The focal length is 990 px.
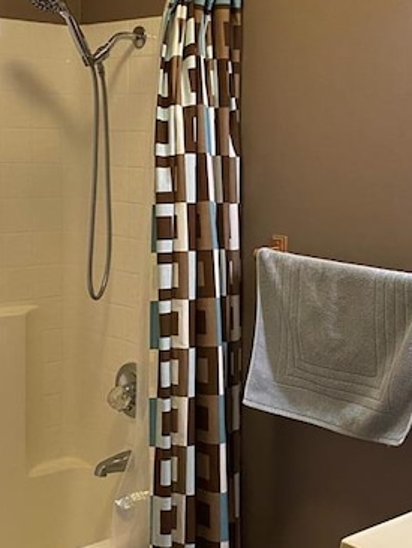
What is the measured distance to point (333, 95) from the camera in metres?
2.41

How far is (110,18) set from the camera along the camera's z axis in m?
3.05

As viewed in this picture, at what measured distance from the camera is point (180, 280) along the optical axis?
2496 mm

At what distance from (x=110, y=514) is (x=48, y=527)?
45 cm

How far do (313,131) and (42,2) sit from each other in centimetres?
89

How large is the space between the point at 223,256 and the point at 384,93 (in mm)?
610

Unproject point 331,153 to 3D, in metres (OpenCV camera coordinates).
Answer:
(0.31, -0.30, 2.43)

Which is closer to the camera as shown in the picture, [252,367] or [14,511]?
[252,367]

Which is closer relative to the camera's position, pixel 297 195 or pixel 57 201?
pixel 297 195

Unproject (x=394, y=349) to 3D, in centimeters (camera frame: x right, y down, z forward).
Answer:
(42, 17, 218)

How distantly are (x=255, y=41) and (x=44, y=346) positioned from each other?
1235 millimetres

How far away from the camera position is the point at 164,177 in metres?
2.49

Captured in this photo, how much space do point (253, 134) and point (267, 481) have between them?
3.10ft

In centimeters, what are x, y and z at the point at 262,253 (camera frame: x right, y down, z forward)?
(14, -5, 247)

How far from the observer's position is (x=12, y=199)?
3.07 metres

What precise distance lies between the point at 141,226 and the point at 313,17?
84cm

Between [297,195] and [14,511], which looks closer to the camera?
[297,195]

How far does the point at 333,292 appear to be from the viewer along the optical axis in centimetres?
230

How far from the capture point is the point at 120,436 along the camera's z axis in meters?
3.00

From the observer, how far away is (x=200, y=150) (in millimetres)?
2512

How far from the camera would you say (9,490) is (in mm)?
3098
